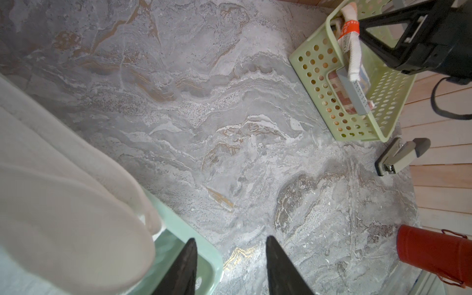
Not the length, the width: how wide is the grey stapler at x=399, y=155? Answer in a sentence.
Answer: I'd say 0.075 metres.
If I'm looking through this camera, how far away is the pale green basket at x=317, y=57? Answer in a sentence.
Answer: The pale green basket at x=317, y=57 sits about 0.268 metres away.
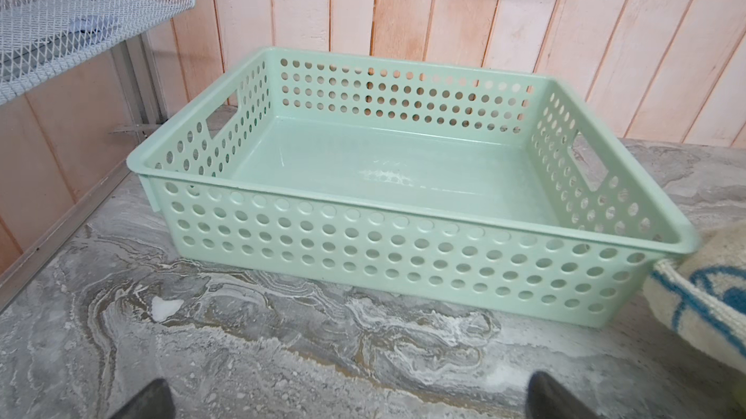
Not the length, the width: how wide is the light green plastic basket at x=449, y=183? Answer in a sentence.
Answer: I'd say 0.340 metres.
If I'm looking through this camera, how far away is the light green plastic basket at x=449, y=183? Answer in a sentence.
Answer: The light green plastic basket at x=449, y=183 sits about 0.367 metres away.
